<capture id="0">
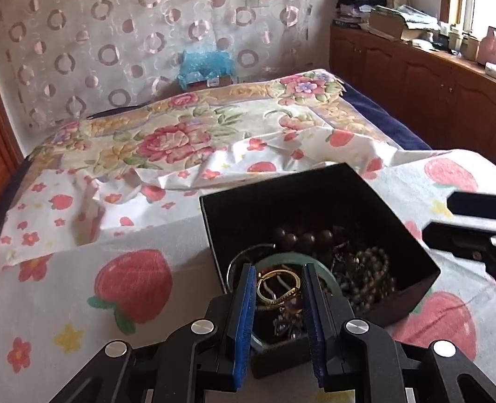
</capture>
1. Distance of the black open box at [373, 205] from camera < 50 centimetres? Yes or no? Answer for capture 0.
yes
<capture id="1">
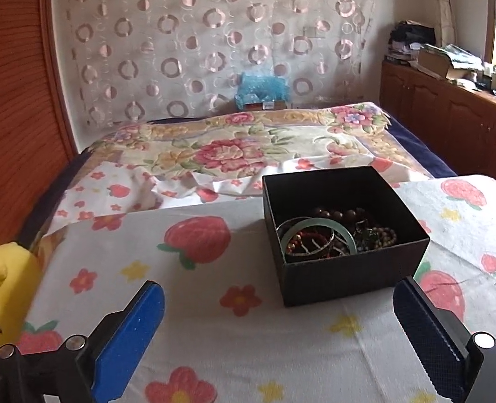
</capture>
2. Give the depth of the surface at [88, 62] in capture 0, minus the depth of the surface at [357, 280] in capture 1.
131.1 centimetres
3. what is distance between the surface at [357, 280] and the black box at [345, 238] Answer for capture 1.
around 4.2 centimetres
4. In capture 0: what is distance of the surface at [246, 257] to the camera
around 22.2 centimetres
